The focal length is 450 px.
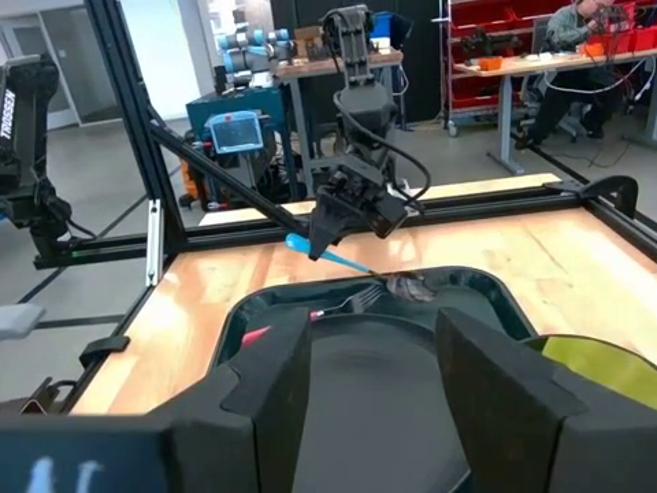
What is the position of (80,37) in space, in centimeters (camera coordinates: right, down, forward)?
(-225.4, -189.1, 396.9)

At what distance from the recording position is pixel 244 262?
678 mm

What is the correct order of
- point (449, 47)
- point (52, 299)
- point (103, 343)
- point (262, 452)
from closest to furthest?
point (262, 452) → point (103, 343) → point (52, 299) → point (449, 47)

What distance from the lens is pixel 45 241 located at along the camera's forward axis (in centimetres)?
71.7

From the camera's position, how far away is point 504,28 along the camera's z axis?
278.7 centimetres

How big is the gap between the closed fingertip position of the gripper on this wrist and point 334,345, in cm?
36.9

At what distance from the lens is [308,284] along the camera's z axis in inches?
22.58

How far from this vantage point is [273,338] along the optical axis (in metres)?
0.085

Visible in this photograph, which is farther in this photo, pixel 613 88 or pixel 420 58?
pixel 420 58

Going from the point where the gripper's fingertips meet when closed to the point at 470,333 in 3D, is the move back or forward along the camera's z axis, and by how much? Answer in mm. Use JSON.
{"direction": "back", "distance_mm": 22}

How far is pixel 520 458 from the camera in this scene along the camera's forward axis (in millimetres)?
67

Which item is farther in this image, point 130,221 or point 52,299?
point 130,221

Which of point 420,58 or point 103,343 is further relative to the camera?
point 420,58

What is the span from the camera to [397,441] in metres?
0.357

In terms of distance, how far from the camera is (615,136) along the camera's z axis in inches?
114.15

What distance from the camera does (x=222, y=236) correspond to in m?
0.730

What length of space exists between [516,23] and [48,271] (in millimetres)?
3126

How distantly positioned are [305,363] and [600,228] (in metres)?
0.662

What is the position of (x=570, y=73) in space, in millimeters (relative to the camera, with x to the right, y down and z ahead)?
(1374, -985, 2500)

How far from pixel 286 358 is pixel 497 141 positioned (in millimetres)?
3222

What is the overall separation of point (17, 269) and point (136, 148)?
7.448ft

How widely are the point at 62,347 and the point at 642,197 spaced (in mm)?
2657

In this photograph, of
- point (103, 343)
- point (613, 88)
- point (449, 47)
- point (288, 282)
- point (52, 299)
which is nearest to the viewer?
point (103, 343)

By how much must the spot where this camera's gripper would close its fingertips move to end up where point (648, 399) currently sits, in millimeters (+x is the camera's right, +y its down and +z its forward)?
(143, 55, 101)

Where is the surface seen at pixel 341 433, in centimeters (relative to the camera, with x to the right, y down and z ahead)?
(1.1, 15.8, 37.2)

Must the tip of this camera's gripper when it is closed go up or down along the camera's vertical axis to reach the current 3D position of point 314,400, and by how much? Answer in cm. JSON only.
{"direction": "down", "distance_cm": 12.4}

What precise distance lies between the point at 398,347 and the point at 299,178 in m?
2.146
